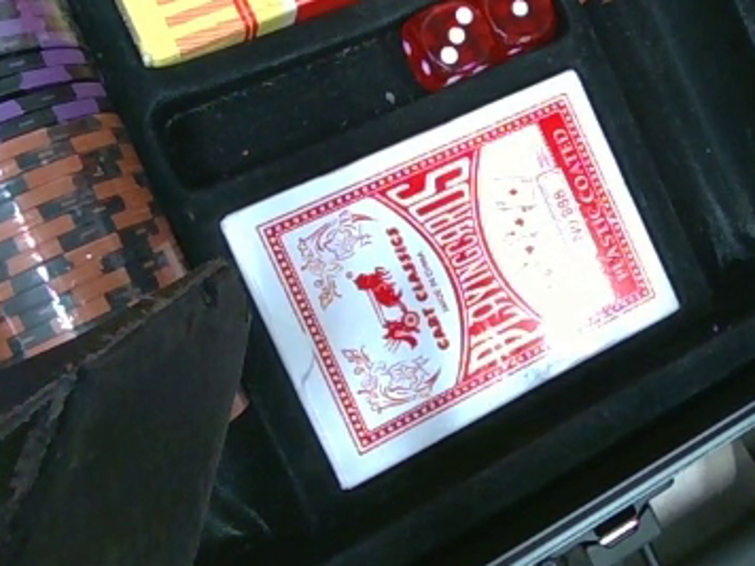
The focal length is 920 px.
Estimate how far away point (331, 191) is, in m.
0.204
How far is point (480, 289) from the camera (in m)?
0.211
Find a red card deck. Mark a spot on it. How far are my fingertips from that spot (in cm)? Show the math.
Where the fingertips would meet: pixel (509, 289), depth ≈ 14.9 cm
Red card deck: pixel (452, 274), depth ≈ 21.0 cm
Ahead = object depth - fingertip depth = 21.0 - 14.9 = 6.1 cm
Right of the fingertips ≈ -1.3 cm
Down from the fingertips ≈ 0.5 cm
Distance = √(ahead² + right² + down²) = √(6.1² + (-1.3)² + 0.5²) = 6.3 cm
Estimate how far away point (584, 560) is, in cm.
21.3
